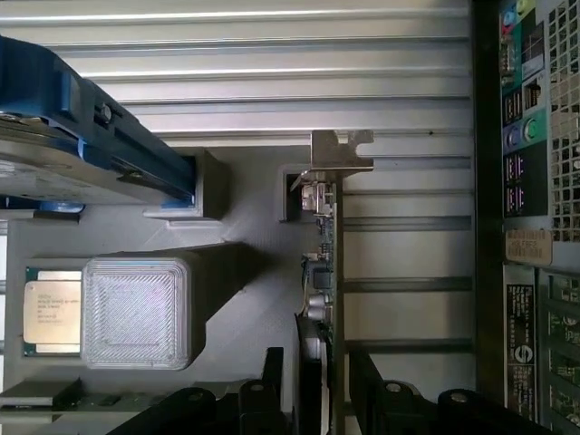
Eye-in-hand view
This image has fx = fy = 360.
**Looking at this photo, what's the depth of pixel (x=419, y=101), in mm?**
Approximately 235 millimeters

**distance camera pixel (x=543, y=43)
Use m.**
Approximately 0.177 meters

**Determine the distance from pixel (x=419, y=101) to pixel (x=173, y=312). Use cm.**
Approximately 21.3 centimeters

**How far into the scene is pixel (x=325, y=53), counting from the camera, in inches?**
Approximately 9.4 inches

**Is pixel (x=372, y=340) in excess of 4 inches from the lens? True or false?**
True

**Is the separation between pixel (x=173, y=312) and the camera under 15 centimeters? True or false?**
True

